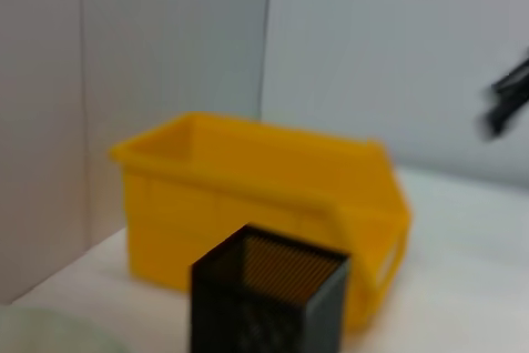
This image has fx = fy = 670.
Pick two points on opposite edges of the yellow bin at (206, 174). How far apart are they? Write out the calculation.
Real size: about 23.7 cm
Opposite edges: (125, 195), (405, 243)
Size in pixels = sqrt((405 - 125)^2 + (243 - 195)^2) = 284 px
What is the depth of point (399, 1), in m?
0.828
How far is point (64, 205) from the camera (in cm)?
56.9
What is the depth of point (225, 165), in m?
0.631
